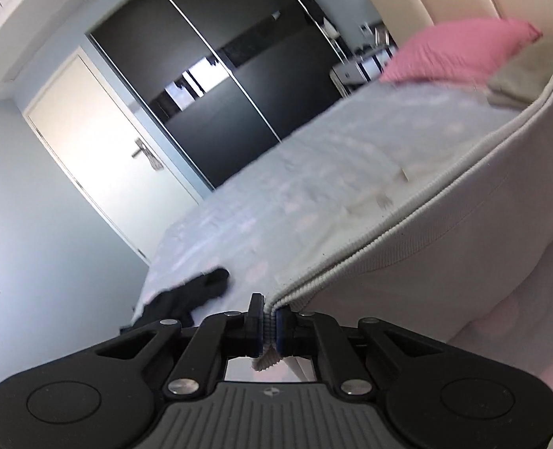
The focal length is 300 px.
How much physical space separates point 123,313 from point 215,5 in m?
2.544

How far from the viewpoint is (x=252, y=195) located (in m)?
1.166

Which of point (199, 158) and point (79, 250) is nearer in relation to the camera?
point (79, 250)

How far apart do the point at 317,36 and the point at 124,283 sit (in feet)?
8.598

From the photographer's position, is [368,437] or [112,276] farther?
[112,276]

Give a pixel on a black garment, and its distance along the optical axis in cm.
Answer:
(186, 297), 67.3 cm

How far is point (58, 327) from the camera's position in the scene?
1269mm

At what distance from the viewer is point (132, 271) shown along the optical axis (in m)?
2.309

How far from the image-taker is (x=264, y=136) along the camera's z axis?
95.62 inches

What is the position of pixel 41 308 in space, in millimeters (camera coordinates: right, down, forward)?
(-1336, 470, 1229)

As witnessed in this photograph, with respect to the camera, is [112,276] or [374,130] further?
[112,276]

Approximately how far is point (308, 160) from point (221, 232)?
0.423m

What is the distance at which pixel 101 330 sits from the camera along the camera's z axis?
158.7cm

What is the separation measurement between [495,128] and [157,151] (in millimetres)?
2328

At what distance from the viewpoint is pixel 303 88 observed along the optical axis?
2320mm

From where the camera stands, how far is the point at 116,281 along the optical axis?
2.032 metres

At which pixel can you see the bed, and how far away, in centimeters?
(269, 204), 98.8 centimeters

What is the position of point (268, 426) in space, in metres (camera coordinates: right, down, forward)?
(-0.001, 0.040, 0.048)

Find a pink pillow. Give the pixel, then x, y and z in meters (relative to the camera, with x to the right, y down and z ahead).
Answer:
(455,50), at (0.644, -0.627, 0.775)

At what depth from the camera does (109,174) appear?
7.370ft
